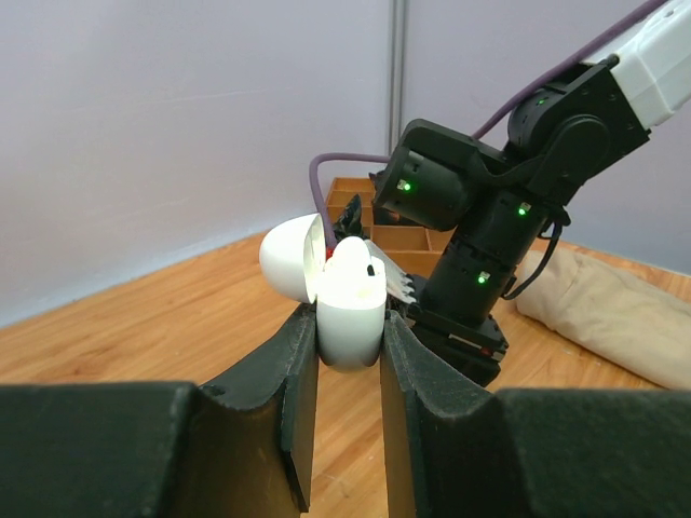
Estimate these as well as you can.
[INFO] farther object (the point at column 17, row 140 | the point at column 638, row 420): the point at column 17, row 140
[INFO] the point at column 352, row 257 camera depth: 131 mm
[INFO] the point at column 254, row 26 range from camera: 665 mm
[INFO] lens-to-point at column 557, row 317 distance: 483 mm
[INFO] depth to the point at column 290, row 227: 125 mm
[INFO] camera depth of the point at column 67, row 28: 497 mm
[INFO] measured distance the point at column 17, row 140 to the point at column 254, row 26: 375 mm
